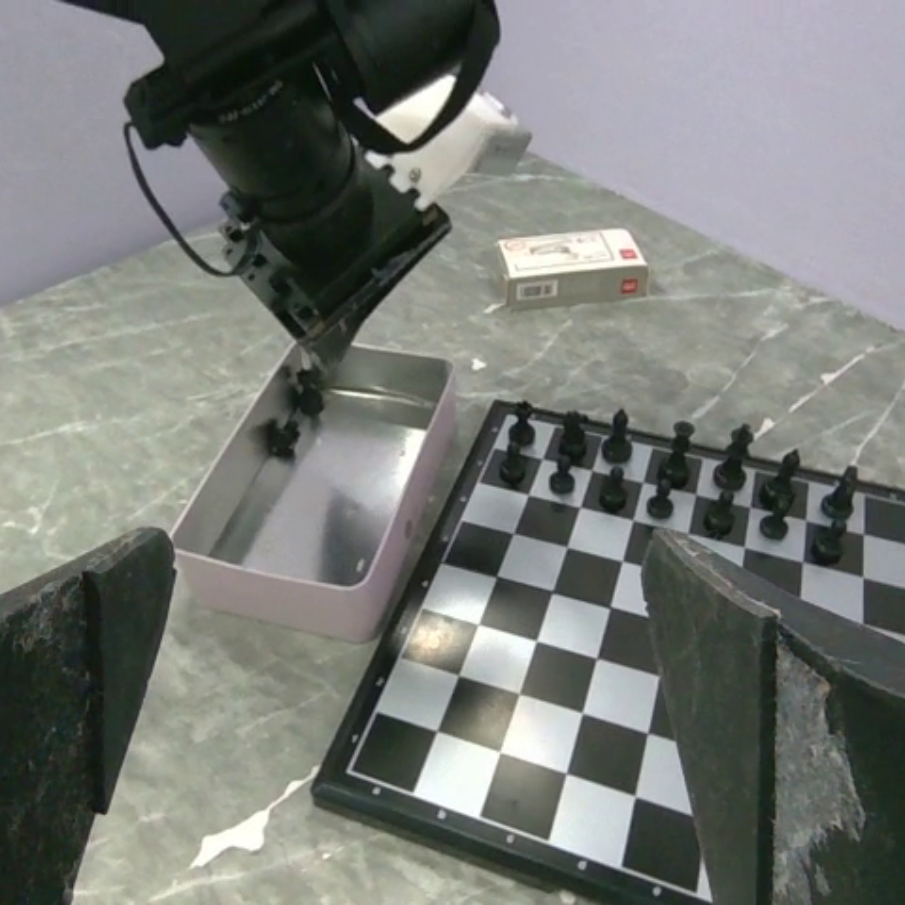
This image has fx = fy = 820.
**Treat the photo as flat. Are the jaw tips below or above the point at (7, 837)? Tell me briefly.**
In the photo, the jaw tips are above the point at (7, 837).

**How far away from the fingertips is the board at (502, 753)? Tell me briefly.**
The distance separating the board at (502, 753) from the fingertips is 26.7 centimetres.

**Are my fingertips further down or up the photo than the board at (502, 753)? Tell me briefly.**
The fingertips are further up in the photo.

